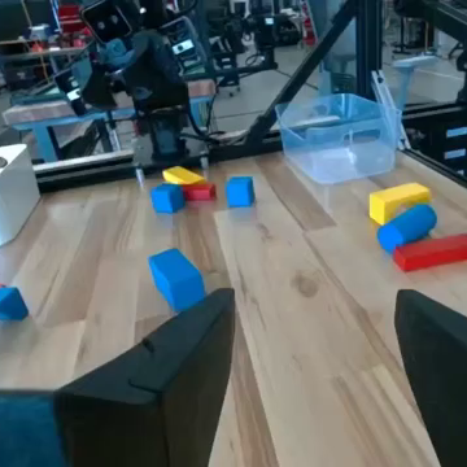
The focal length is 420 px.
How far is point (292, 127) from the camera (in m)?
0.665
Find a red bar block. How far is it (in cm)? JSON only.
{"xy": [199, 192], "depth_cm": 58.8}
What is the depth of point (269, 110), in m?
0.714
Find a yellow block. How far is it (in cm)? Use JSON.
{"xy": [406, 195], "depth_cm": 46.3}
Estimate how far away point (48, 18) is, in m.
3.766
